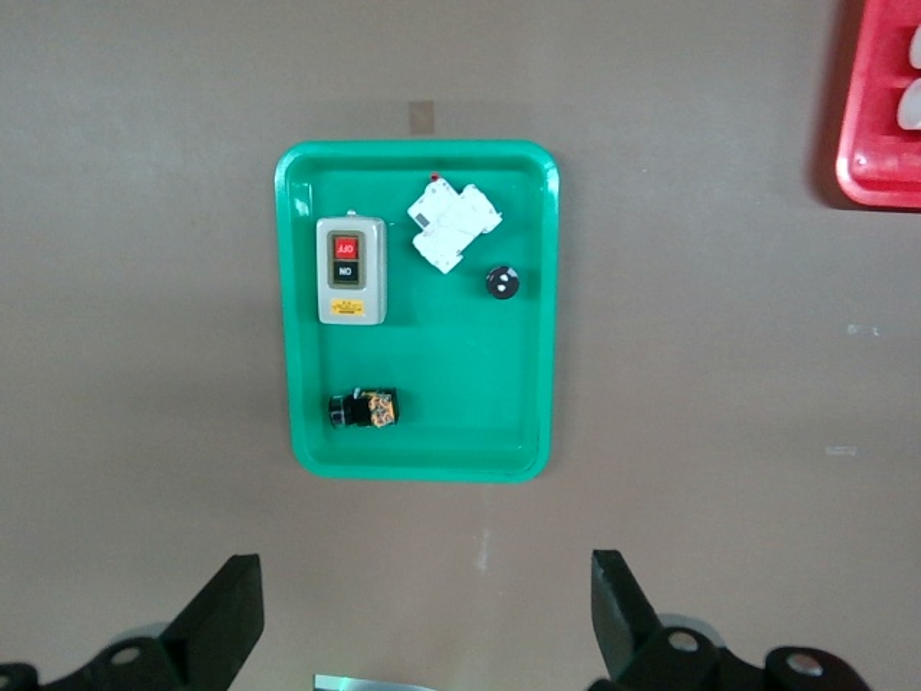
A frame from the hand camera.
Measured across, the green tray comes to 26.0 centimetres.
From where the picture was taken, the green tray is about 57.1 centimetres away.
